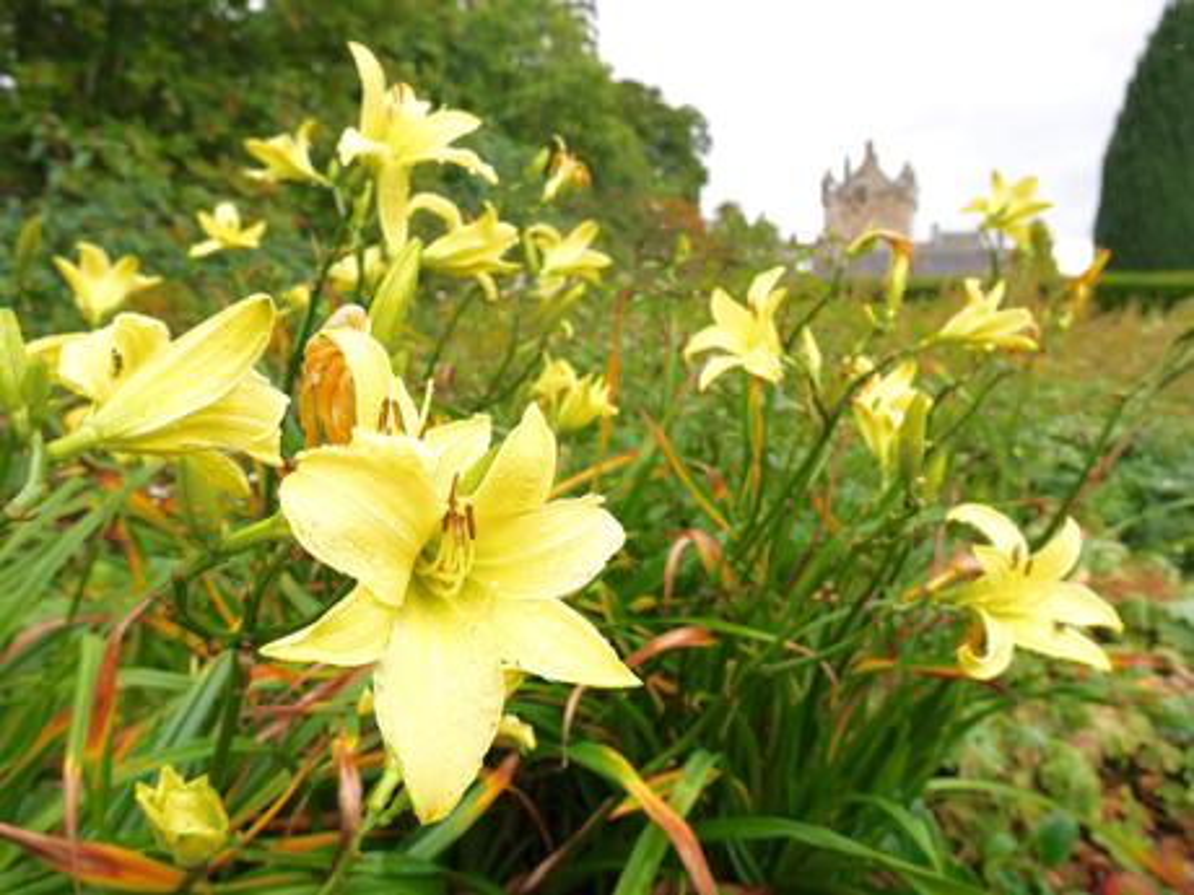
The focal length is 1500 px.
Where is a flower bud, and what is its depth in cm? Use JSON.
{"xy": [395, 297], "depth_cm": 50.5}
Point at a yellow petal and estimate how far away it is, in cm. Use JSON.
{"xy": [437, 701], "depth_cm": 41.5}
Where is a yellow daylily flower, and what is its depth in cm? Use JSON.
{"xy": [450, 587], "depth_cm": 43.6}
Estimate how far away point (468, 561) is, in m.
0.434
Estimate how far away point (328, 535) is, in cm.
40.1
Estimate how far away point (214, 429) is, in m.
0.448
